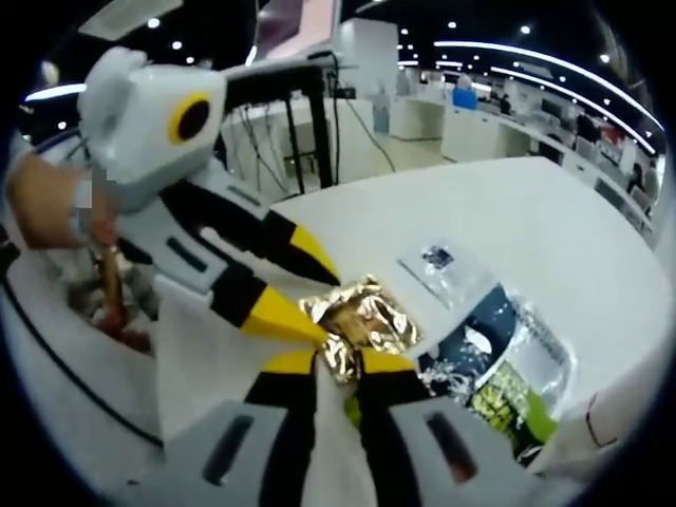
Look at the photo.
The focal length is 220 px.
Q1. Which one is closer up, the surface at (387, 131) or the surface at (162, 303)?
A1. That would be the surface at (162, 303).

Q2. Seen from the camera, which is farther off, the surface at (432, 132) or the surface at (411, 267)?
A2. The more distant is the surface at (432, 132).

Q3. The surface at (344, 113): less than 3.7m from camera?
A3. yes

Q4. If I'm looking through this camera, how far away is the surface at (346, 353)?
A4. Around 0.129m.

